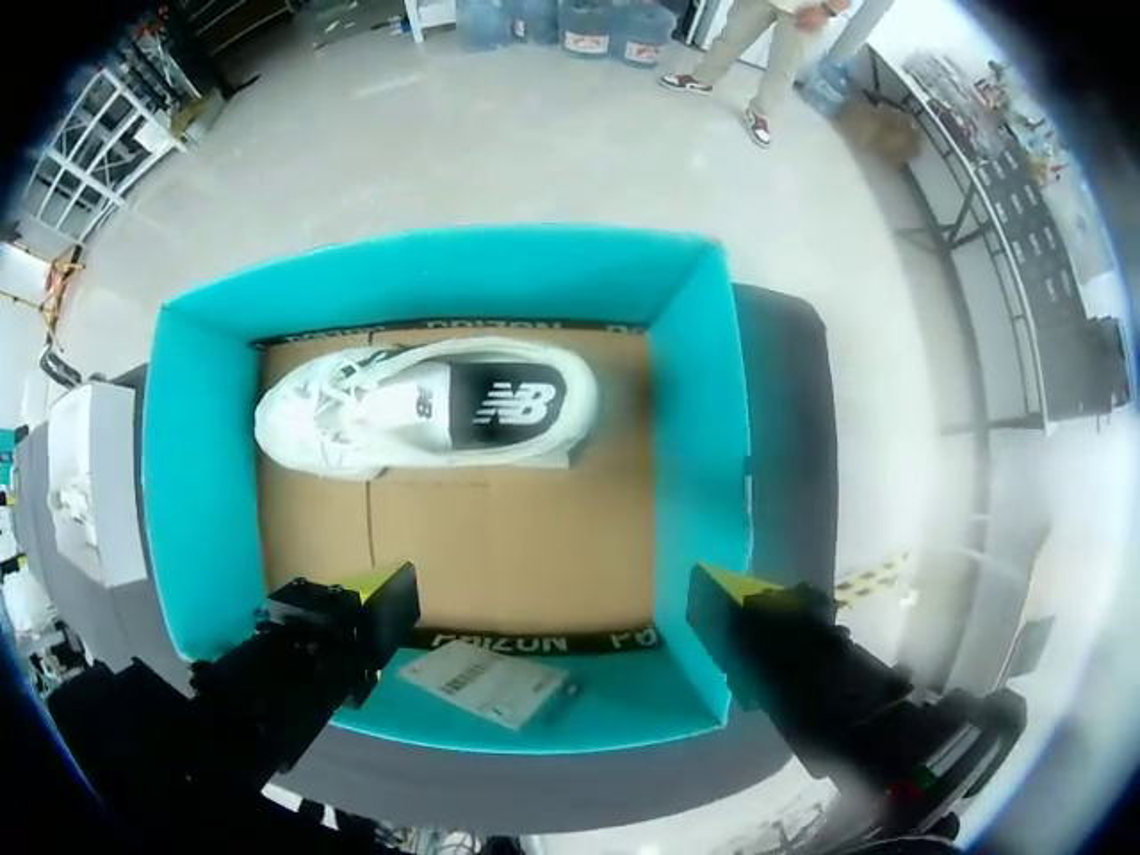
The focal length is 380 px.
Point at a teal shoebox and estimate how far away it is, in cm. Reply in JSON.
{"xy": [567, 275], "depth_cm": 22.2}
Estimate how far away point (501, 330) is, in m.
0.32
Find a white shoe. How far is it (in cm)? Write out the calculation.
Pixel: (453, 401)
Opposite edges: (421, 346), (430, 467)
Size in pixels = sqrt((430 - 421)^2 + (467 - 346)^2) = 121 px
True size: about 7.6 cm
Depth = focal length * true size / size in pixels = 380 * 7.6 / 121 = 23.9 cm
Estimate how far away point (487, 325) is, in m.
0.31
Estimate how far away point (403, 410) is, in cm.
22.6
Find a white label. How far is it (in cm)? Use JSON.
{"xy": [504, 690], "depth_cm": 21.0}
